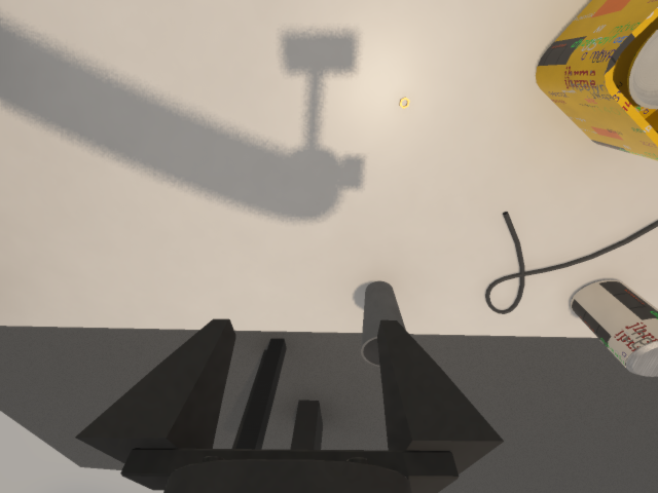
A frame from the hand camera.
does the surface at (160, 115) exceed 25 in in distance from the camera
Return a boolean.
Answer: False
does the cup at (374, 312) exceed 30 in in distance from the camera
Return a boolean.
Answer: False
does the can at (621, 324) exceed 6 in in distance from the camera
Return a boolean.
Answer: True
